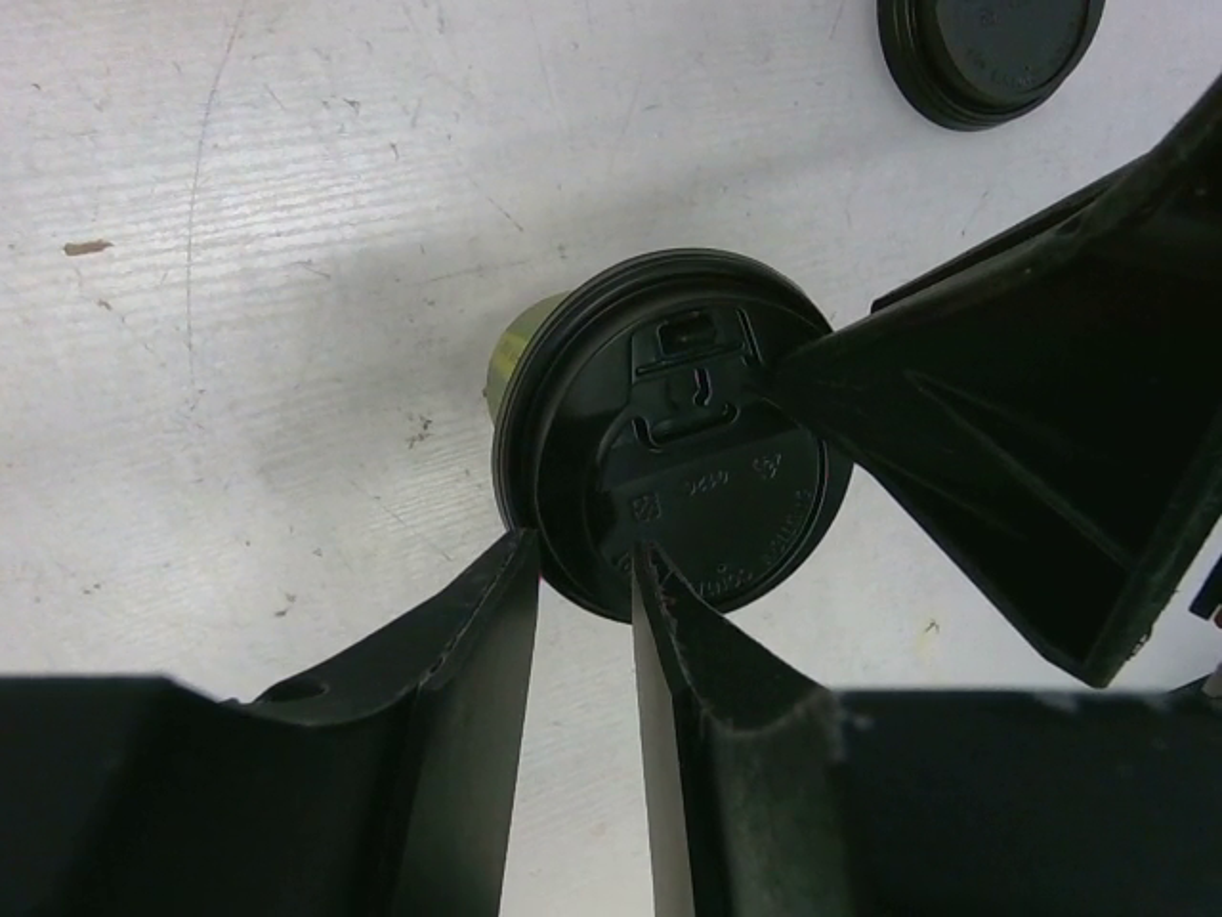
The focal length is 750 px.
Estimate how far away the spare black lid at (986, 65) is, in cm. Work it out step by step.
True size ≈ 7.3 cm
Edge pixels: (888, 65), (1075, 65)
Size in pixels = 1075 - 888 = 187 px
Depth = focal length × true size / size in pixels = 750 × 7.3 / 187 = 29.3 cm
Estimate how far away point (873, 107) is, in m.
0.288
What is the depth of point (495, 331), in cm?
26.6
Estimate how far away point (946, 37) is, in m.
0.268
